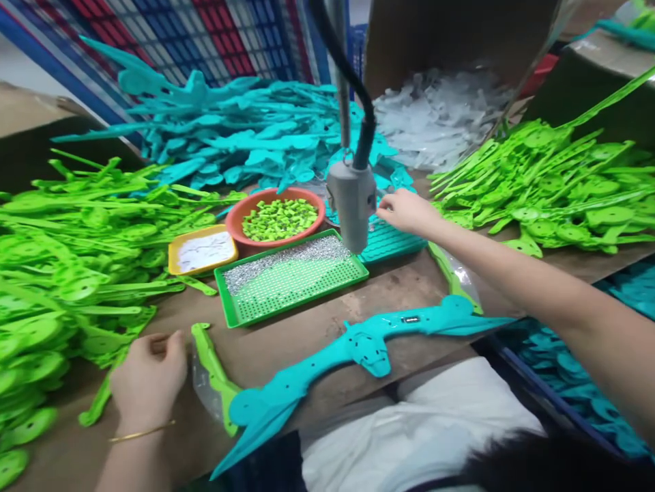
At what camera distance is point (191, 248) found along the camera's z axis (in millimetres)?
476

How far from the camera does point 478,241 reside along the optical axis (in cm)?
25.8

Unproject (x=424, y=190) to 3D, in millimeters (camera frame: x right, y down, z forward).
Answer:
(239, -181, 504)

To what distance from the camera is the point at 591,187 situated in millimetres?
353

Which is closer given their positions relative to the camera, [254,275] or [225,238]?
[254,275]

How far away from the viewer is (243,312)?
15.28 inches

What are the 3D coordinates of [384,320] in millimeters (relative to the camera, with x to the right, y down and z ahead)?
(88, 150, 322)

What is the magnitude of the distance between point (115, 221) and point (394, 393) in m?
0.730

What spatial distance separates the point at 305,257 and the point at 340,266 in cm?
7.3

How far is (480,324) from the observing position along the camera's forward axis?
0.946 ft

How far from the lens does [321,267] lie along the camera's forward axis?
41.4 cm

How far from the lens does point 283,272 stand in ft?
1.384

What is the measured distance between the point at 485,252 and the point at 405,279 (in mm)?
158

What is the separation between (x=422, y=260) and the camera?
0.400 m

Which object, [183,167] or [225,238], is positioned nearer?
[225,238]

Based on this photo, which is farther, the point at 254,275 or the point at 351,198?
the point at 254,275

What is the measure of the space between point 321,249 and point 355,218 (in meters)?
0.217

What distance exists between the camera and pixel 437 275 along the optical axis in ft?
1.228

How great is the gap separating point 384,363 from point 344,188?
0.973 ft

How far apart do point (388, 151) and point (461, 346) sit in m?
0.518

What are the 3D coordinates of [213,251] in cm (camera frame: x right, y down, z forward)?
(-22.5, 1.3, 45.9)

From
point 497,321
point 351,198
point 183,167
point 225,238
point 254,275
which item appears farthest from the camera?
point 183,167

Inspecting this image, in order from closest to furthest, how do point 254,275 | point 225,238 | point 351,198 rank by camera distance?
point 351,198 < point 254,275 < point 225,238
